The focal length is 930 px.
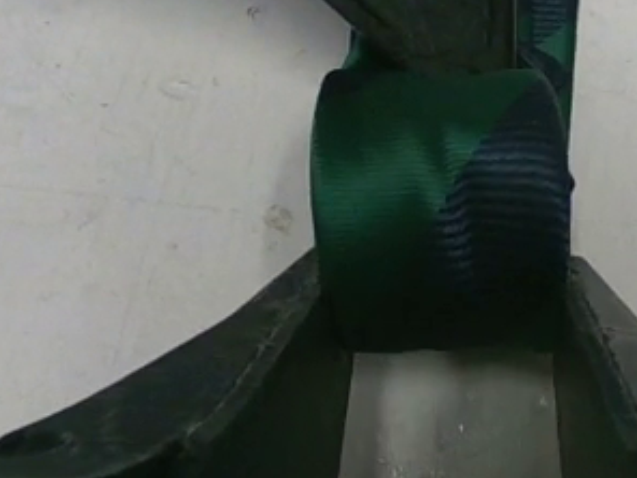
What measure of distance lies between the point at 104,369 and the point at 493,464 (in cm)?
6.5

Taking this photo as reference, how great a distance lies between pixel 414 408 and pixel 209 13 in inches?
3.35

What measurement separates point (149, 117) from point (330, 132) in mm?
59

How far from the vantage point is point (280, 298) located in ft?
0.395

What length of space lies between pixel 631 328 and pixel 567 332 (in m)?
0.012

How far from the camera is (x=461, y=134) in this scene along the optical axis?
0.402ft

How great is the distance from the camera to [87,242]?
16.9cm

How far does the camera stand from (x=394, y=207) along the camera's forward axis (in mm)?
122

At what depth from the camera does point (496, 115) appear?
0.406ft

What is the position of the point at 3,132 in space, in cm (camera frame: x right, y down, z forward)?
(-5.5, -2.0, 17.9)

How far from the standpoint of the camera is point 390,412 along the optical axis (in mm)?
152

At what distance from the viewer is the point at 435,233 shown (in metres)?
0.122

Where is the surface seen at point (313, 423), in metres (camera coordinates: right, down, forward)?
(0.000, 0.021, 0.112)

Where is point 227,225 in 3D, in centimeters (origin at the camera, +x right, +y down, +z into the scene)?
(-1.5, -0.3, 16.7)

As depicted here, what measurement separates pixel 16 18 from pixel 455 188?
10.6cm

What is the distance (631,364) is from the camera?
3.63 inches

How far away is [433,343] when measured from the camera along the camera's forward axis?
0.134m
